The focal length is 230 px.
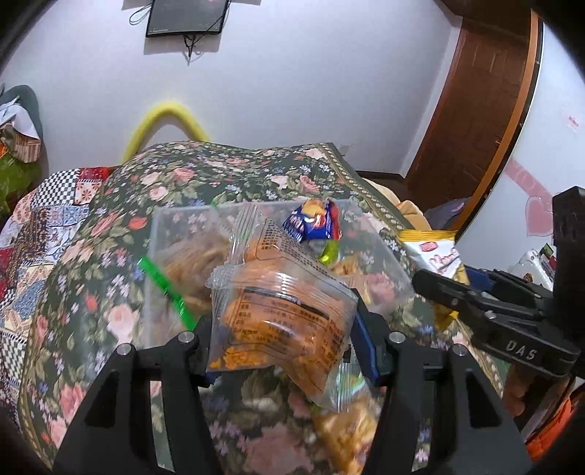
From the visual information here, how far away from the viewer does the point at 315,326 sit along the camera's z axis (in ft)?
0.25

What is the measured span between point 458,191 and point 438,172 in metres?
0.27

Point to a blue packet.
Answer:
(315, 218)

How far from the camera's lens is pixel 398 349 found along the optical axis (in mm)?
65

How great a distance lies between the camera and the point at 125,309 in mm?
192

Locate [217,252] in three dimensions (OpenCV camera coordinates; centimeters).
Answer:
(-6.1, 1.3, 17.3)

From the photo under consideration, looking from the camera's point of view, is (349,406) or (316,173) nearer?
(349,406)

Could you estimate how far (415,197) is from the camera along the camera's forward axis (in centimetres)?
198.4

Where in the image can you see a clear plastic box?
(175, 218)

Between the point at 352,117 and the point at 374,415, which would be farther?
the point at 352,117

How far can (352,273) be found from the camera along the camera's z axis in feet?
0.87

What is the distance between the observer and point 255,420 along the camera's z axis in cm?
14.6

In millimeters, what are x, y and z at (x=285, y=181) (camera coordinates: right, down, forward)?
(-17, -112, 449)

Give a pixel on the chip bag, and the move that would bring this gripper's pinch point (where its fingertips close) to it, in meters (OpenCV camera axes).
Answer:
(434, 252), offset (0.106, -0.023, 0.014)

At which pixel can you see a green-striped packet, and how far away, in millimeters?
[191, 262], 162 millimeters

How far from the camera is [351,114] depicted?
1.45 metres

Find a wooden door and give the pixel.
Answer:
[475, 109]

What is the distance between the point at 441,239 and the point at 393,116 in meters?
1.90

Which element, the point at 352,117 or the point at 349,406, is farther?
the point at 352,117

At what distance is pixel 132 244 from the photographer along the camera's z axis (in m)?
0.24

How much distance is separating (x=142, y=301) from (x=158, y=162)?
1.031ft

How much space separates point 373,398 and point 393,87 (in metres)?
1.93
